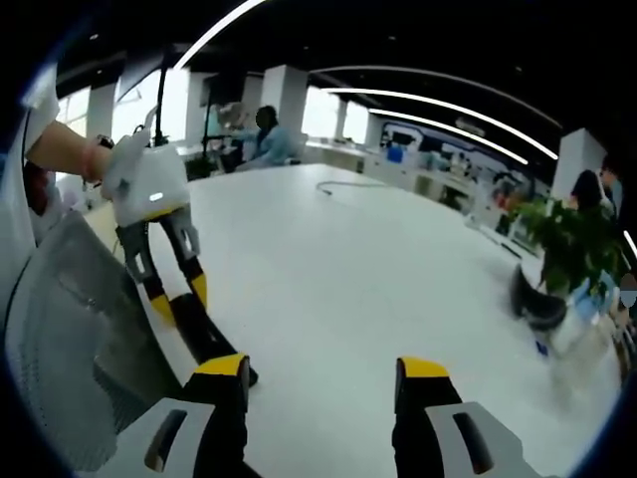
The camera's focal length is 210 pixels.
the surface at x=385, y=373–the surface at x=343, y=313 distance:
9.8 cm
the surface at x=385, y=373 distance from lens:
19.8 cm
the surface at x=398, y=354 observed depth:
22.1 cm
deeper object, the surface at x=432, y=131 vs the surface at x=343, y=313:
the surface at x=432, y=131
